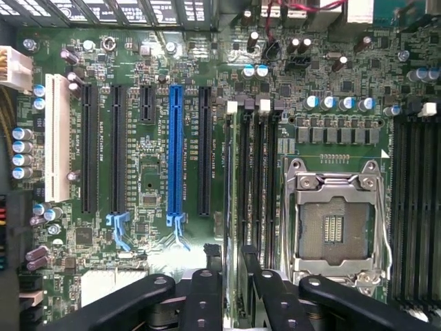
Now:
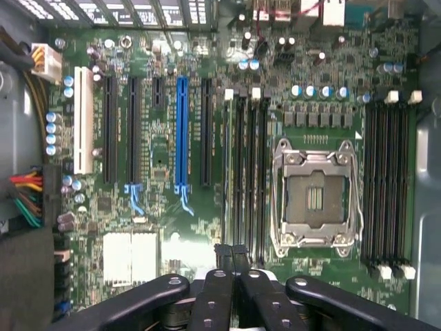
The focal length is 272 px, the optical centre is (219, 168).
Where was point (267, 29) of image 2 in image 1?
[277, 28]
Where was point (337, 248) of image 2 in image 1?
[359, 288]
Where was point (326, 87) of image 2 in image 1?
[349, 98]
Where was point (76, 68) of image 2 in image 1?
[47, 75]
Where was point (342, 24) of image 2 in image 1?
[370, 21]
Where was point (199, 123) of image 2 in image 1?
[196, 140]
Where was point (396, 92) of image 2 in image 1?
[433, 104]
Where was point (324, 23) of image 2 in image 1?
[349, 20]
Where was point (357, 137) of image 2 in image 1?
[383, 156]
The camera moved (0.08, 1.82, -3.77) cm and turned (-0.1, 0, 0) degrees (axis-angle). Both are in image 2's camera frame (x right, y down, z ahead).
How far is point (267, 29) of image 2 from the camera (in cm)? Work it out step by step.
Same point in image 1: (277, 28)
Lens distortion: small
With the camera's turn undone = (277, 28) rotated by (0.1, 0, 0) degrees = (277, 27)
Shift in x = 277 - 267 = 10 px
Pixels from centre = 277 - 219 = 58 px
Depth = (focal length × move right - pixels from centre × move ahead) / shift = (272 × 0.08 - 58 × (-3.77)) / 10 = (21.76 - (-218.66)) / 10 = 240.42 / 10 = 24.0 cm
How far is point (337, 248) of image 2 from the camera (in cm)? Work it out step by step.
Same point in image 1: (359, 288)
Lens distortion: small
With the camera's turn undone = (359, 288) rotated by (0.1, 0, 0) degrees = (359, 287)
Shift in y = 287 - 248 = 39 px
Pixels from centre = 287 - 168 = 119 px
Depth = (focal length × move down - pixels from centre × move ahead) / shift = (272 × 1.82 - 119 × (-3.77)) / 39 = (495.04 - (-448.63)) / 39 = 943.67 / 39 = 24.2 cm
